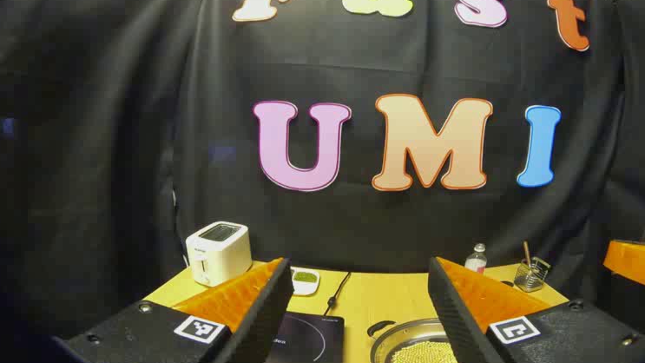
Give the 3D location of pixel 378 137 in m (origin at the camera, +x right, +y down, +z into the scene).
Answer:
(0.166, -0.145, 0.794)

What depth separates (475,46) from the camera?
0.67 meters

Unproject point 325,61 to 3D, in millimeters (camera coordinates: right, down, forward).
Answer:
(0, -410, 767)

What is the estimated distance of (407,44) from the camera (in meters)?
0.71

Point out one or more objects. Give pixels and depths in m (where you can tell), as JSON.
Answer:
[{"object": "white toaster", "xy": [218, 252], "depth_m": 0.694}, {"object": "black induction cooktop", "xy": [302, 360]}, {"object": "black cable", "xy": [334, 297]}, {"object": "wooden table", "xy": [378, 302], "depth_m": 0.709}]

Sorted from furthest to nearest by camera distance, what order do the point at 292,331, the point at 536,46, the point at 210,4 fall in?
the point at 210,4
the point at 536,46
the point at 292,331

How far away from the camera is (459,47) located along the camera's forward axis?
0.68m

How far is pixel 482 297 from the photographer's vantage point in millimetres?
99

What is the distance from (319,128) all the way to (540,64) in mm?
805

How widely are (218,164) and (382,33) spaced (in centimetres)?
72.9

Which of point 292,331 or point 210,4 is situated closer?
point 292,331

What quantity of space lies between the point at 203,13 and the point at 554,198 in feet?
5.06

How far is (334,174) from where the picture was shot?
2.753 ft

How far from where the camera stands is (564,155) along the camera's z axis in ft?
2.29

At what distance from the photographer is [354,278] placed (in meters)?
0.85

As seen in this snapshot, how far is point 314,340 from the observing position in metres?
0.49

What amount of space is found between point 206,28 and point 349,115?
0.68 meters

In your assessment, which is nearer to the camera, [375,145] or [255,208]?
[375,145]
